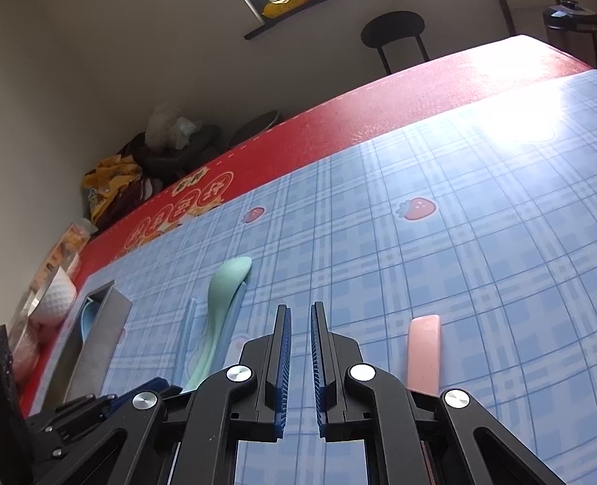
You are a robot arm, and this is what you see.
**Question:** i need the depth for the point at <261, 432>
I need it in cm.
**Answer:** About 6.4 centimeters.

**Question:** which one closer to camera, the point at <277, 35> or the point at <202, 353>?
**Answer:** The point at <202, 353>.

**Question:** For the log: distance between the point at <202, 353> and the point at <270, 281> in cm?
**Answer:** About 7.9 centimeters.

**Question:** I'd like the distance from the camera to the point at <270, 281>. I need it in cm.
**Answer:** About 23.7 centimeters.

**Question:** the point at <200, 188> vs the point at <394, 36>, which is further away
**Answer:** The point at <394, 36>.

